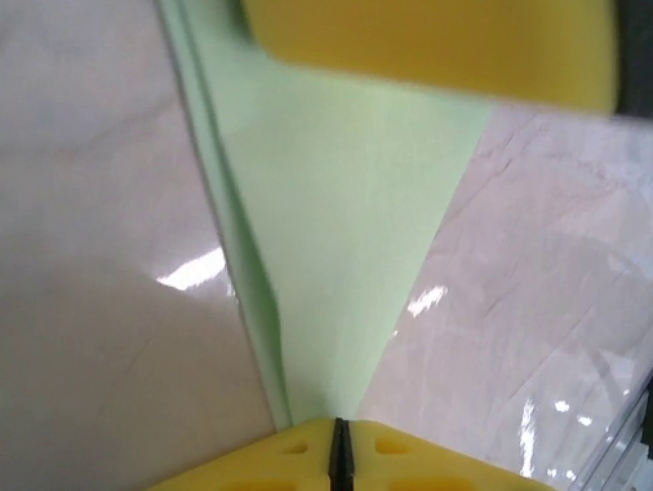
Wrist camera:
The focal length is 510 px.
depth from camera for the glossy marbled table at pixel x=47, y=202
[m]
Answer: 0.053 m
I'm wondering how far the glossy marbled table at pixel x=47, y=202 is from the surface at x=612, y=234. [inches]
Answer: 7.1 in
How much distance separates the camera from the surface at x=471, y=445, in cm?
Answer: 13.7 cm
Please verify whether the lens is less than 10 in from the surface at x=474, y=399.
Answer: Yes
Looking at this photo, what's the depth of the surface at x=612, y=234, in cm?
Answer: 17.8 cm
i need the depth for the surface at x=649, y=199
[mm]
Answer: 199 mm
